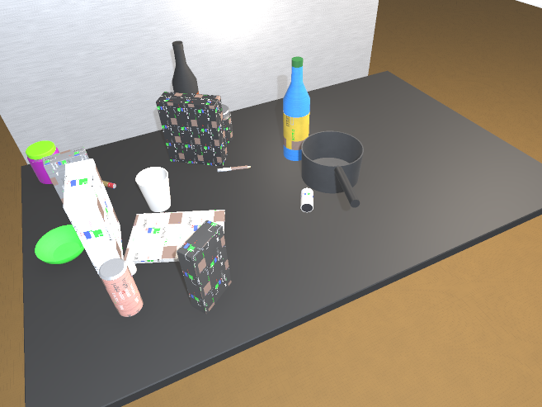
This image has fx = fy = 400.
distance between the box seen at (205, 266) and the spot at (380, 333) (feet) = 3.3
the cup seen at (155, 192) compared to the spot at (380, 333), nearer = cup seen at (155, 192)
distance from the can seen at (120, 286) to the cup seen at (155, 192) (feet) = 1.0
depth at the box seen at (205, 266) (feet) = 2.5
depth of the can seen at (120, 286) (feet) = 2.5
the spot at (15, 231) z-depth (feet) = 6.5
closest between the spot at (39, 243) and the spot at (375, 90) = spot at (39, 243)
